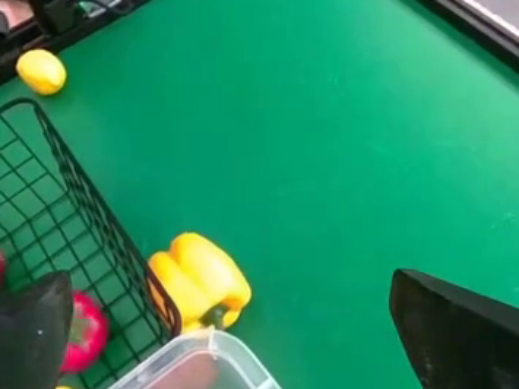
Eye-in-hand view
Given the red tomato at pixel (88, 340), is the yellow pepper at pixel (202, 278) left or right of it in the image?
Right
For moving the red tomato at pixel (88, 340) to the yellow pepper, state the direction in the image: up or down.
Up
